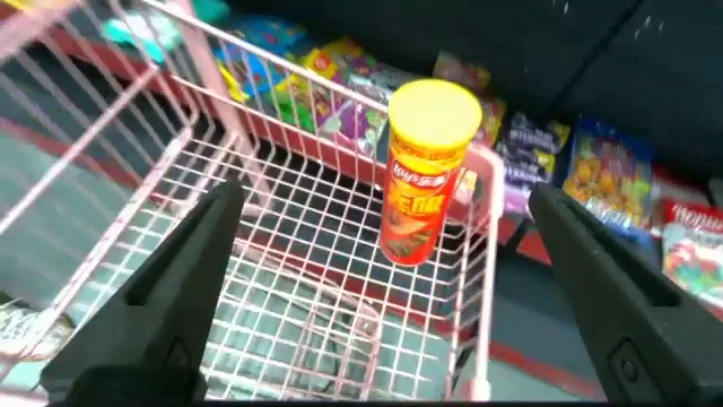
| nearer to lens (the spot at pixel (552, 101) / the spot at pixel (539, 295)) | The spot at pixel (552, 101). |
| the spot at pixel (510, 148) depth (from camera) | 68.4 cm. |
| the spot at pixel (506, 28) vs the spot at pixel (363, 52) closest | The spot at pixel (506, 28). |
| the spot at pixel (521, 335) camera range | 94.8 cm. |
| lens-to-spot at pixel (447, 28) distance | 68.9 cm. |
